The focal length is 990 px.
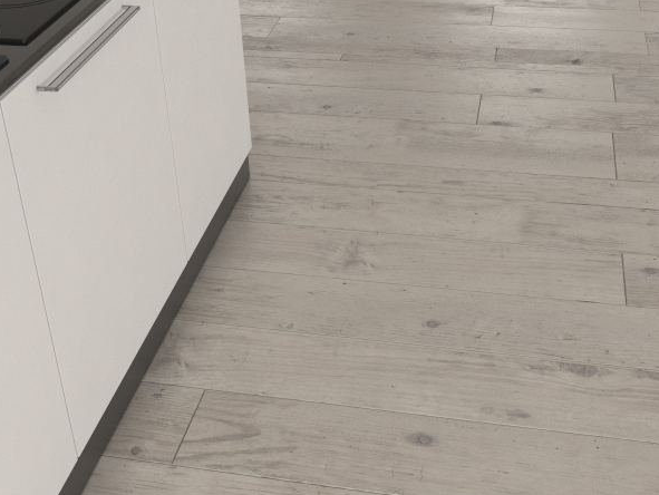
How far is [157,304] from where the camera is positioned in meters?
2.29

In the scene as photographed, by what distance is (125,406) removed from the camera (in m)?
2.20

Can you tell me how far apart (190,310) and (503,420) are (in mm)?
809

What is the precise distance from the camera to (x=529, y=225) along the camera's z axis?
2701 millimetres

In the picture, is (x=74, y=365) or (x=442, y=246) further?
(x=442, y=246)

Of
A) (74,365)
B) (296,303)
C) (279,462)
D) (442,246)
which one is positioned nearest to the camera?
(74,365)

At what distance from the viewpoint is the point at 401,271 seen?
2559 mm

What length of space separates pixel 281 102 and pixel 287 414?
1.47m

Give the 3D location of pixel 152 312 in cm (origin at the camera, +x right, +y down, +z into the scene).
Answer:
(-40, 14, 226)

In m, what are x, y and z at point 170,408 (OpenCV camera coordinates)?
(-0.34, 0.34, 2.20)

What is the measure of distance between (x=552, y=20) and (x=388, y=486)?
2.43 meters

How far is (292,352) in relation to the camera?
233cm

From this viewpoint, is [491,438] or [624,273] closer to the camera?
[491,438]

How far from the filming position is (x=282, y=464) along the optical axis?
206 cm

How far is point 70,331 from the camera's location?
1.86m

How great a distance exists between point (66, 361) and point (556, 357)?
108cm

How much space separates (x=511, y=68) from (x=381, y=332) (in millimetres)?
1516

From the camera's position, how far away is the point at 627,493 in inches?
77.3

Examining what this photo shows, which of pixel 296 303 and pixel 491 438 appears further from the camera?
pixel 296 303

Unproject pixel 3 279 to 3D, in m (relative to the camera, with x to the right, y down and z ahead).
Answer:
(-0.52, 0.05, 1.60)

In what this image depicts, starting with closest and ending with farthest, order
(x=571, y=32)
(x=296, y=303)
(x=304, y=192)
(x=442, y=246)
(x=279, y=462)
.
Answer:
(x=279, y=462) → (x=296, y=303) → (x=442, y=246) → (x=304, y=192) → (x=571, y=32)

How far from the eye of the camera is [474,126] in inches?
125

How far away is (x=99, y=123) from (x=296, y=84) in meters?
1.68
